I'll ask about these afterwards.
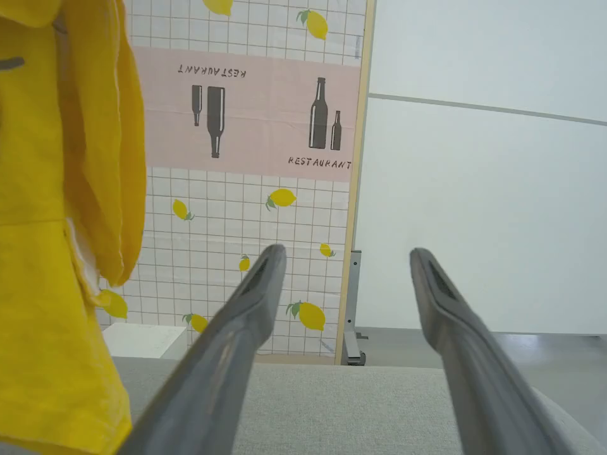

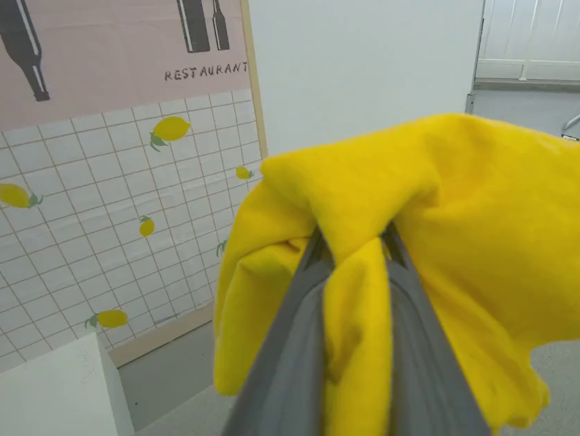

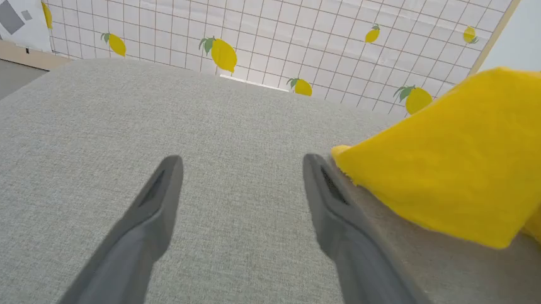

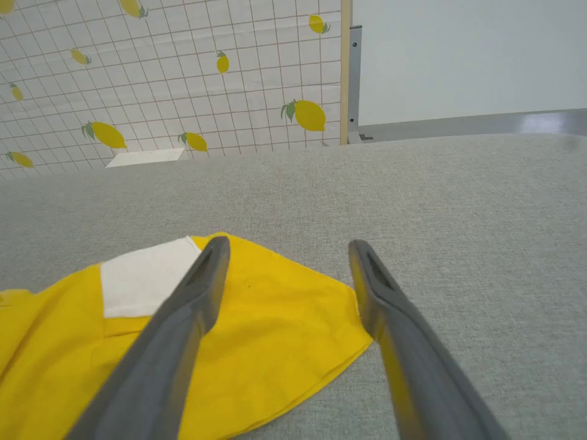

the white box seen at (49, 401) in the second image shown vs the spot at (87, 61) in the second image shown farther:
The white box seen at (49, 401) in the second image shown
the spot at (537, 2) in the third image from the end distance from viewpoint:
265.5 centimeters
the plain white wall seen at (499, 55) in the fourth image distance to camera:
86.8 centimeters
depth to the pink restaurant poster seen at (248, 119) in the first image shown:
83.8 centimeters
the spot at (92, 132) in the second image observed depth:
65.8 centimeters
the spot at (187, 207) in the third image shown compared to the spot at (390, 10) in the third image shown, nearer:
The spot at (187, 207) in the third image shown
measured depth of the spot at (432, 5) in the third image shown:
79.7 centimeters
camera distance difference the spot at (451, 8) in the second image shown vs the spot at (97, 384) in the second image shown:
50.5 centimeters
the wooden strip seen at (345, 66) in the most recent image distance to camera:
72.0 centimeters
